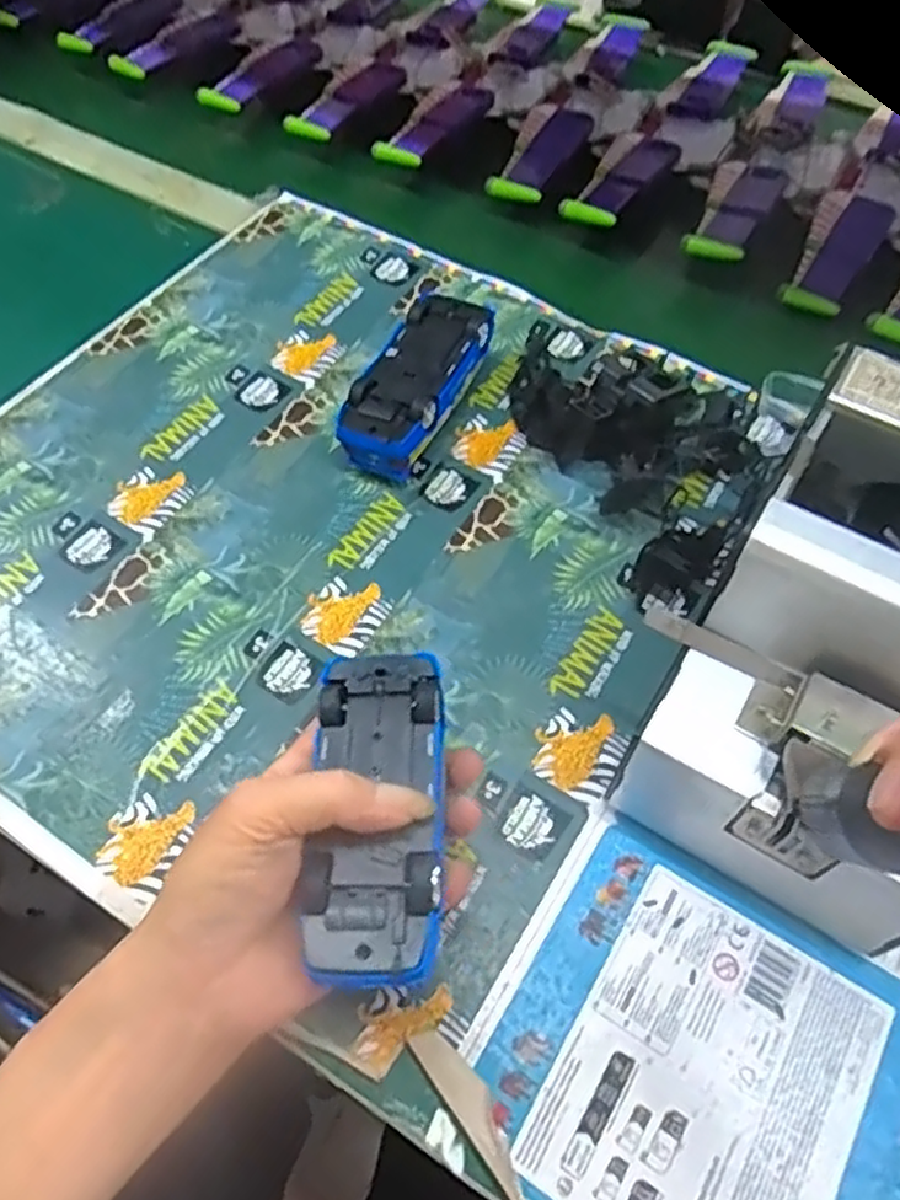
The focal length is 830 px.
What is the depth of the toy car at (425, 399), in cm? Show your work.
Endpoints: (465, 300), (360, 471)
Real size ≈ 12.1 cm
Size in the image = √((465 − 360)² + (471 − 300)²) = 201 px
Depth = focal length × real size ÷ size in the image = 830 × 12.1 ÷ 201 = 50.0 cm
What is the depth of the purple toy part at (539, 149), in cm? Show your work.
Endpoints: (570, 108), (509, 202)
Real size ≈ 8.6 cm
Size in the image = √((570 − 509)² + (202 − 108)²) = 112 px
Depth = focal length × real size ÷ size in the image = 830 × 8.6 ÷ 112 = 63.7 cm
